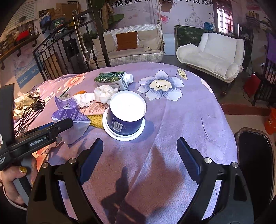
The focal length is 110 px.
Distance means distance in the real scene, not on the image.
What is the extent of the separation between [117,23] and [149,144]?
2754mm

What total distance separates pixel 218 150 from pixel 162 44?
4.308 ft

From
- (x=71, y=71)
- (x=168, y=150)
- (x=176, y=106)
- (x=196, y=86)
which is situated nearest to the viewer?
(x=168, y=150)

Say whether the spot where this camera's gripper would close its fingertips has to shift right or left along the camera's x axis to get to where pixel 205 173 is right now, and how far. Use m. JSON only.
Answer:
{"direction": "right", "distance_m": 0.046}

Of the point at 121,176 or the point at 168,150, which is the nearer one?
the point at 121,176

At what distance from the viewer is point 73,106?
219 millimetres

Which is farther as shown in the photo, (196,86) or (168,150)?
(196,86)

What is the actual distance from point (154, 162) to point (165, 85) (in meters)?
0.225

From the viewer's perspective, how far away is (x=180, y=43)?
1627 mm

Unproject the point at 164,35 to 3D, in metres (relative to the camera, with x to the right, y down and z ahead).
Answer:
(0.556, -1.704, 1.909)

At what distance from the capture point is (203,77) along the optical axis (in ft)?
4.022

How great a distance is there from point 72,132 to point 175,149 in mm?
200

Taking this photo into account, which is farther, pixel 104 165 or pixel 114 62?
pixel 114 62

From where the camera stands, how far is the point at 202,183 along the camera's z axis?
0.048 metres

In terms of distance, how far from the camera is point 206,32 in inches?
50.16

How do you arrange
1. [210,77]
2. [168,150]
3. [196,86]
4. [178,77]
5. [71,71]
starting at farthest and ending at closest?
[210,77] > [71,71] > [178,77] > [196,86] > [168,150]

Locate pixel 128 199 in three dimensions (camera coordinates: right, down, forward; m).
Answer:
(-0.016, 0.121, 0.109)

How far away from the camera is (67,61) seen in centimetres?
97.0

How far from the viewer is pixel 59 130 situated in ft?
0.441

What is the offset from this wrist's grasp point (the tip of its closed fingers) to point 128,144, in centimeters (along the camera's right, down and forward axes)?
(-2.2, 2.4, 6.0)

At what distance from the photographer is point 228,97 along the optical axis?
91.9 centimetres

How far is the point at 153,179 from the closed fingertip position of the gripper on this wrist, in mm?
64

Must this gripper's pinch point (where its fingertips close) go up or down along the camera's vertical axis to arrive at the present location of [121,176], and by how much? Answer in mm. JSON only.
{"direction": "down", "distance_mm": 63}

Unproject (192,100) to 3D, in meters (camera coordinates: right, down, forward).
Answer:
(0.137, -0.030, 0.250)

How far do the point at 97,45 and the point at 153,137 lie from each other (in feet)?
6.197

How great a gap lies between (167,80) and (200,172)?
29.5 centimetres

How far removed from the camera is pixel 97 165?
158 mm
